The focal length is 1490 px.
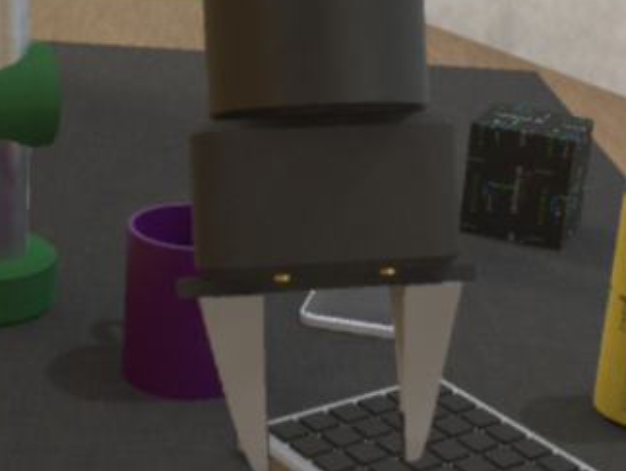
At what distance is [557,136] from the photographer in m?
1.042

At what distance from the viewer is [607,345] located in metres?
0.805

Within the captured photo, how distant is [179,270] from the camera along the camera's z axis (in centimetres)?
78.0

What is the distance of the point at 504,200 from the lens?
106.9 centimetres

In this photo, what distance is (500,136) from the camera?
1056mm

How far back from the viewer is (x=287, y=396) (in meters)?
0.819

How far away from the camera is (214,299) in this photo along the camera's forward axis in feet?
1.558

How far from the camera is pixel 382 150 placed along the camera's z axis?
47.2cm

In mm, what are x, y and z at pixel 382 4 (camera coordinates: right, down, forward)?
(22, -72, 464)

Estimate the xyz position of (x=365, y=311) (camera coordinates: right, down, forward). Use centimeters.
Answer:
(3.2, 4.6, 91.6)
